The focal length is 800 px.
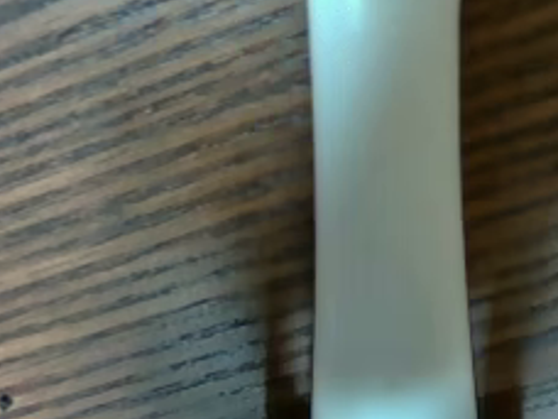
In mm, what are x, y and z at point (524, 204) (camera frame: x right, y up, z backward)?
(24, 0, -75)

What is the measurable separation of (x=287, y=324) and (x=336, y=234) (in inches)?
0.58

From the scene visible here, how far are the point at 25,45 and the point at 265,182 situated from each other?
2.4cm

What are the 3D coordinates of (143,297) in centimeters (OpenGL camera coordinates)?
(-1.4, -0.9, -8.7)

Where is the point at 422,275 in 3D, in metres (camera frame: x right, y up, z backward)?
(0.014, -0.006, -0.077)

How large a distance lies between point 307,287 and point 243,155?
17 mm

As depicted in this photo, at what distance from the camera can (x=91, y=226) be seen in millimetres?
82

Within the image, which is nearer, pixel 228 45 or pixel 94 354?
pixel 228 45

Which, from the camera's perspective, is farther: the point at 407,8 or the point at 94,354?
the point at 94,354

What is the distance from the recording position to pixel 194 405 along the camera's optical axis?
0.310 feet

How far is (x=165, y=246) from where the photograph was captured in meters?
0.083

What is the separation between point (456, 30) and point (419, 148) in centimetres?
1.1

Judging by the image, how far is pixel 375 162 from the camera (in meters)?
0.072

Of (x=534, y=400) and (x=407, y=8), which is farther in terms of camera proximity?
(x=534, y=400)

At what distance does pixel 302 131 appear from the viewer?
0.074 m

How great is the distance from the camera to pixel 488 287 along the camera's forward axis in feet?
0.266

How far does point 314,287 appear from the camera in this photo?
3.29 inches

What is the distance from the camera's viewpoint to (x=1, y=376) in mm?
95

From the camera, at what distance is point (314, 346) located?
85 mm

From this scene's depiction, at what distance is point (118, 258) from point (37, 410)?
26mm

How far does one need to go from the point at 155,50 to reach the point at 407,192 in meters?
0.026
